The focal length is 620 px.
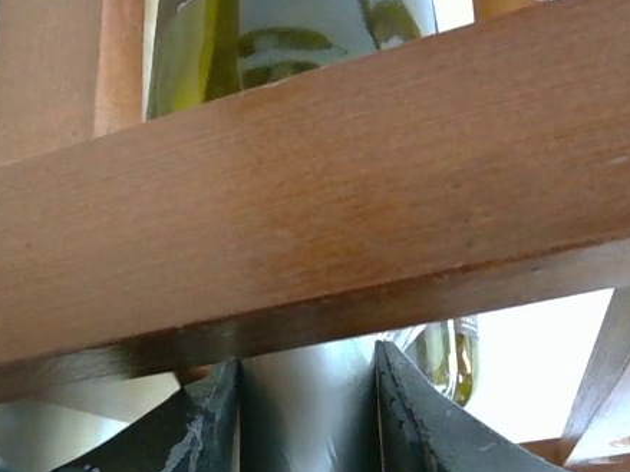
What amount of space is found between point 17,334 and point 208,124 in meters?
0.034

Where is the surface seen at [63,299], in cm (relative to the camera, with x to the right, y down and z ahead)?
(-3.0, 0.7, 7.3)

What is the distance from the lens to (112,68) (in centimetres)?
9.4

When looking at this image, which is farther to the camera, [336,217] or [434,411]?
[434,411]

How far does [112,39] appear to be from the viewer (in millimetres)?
96

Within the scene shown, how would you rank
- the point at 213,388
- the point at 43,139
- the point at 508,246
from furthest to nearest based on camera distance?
1. the point at 213,388
2. the point at 43,139
3. the point at 508,246

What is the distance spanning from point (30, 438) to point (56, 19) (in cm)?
7.7

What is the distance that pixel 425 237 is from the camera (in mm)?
62

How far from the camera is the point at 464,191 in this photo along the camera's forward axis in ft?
0.205

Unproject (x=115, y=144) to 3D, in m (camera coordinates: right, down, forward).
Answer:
(-0.025, -0.012, 0.080)

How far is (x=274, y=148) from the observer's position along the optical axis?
2.82 inches

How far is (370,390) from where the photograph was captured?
124 millimetres

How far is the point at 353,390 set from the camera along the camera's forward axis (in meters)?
0.121

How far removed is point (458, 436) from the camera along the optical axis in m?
0.086

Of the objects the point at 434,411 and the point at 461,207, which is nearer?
the point at 461,207

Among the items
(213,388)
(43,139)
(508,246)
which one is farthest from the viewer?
(213,388)

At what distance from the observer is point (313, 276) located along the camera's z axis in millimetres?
64

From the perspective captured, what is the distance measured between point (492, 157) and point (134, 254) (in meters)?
0.041

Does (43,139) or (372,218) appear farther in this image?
(43,139)

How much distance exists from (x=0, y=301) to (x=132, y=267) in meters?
0.019

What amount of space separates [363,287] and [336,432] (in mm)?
64

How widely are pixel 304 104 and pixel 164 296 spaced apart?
0.089ft

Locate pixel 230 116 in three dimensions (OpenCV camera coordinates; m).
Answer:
(-0.010, -0.014, 0.075)
